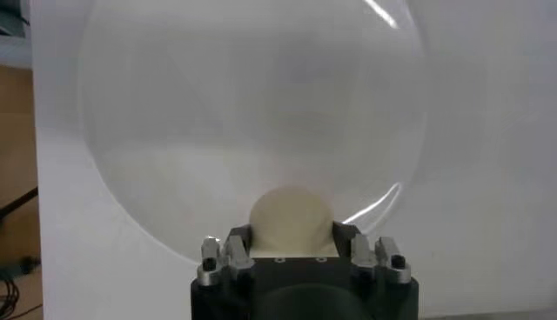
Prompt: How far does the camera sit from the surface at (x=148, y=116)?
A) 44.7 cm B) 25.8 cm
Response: B

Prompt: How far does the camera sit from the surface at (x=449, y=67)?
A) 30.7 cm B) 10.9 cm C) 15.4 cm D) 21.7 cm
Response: A

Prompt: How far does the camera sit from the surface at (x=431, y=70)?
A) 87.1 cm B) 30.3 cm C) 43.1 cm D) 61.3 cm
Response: B

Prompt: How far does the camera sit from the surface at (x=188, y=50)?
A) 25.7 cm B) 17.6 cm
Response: A

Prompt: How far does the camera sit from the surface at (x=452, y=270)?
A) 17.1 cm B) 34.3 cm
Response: B

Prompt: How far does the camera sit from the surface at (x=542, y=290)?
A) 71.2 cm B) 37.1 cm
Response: B

